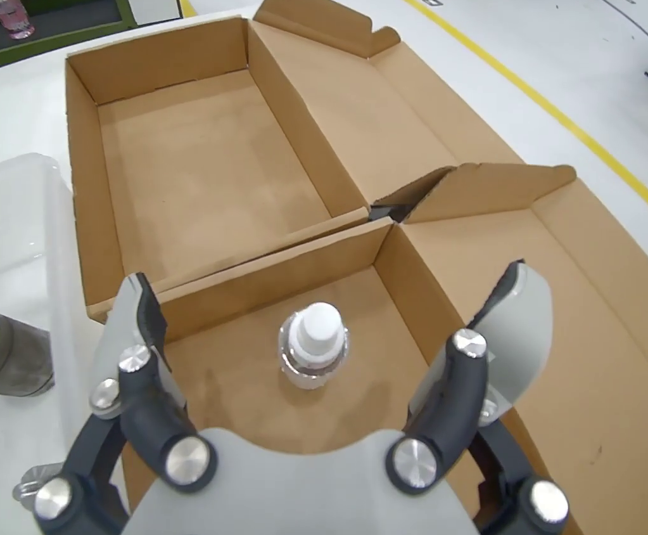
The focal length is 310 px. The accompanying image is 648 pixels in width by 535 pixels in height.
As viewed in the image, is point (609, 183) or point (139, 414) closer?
point (139, 414)

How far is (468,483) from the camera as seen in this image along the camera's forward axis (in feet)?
0.724

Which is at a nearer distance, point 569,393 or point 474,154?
point 569,393

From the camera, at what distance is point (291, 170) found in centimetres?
33.5

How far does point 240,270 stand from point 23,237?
8.07 inches

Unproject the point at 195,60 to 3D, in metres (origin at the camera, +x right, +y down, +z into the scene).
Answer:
(-0.168, -0.268, 0.370)

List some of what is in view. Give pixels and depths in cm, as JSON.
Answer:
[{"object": "white cap", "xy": [314, 349], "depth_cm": 13.6}]

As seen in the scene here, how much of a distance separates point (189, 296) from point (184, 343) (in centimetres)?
6.7

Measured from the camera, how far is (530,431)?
7.16 inches

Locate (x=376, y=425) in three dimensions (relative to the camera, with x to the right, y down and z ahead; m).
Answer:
(0.040, 0.123, 0.238)

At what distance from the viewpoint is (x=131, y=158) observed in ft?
1.081

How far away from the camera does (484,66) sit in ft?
5.210

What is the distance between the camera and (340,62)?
399 mm

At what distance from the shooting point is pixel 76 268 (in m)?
0.196

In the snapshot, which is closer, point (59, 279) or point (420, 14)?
point (59, 279)

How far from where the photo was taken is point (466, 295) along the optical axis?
0.221m

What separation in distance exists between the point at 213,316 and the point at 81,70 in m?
0.339

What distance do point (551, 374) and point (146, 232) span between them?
0.364 metres
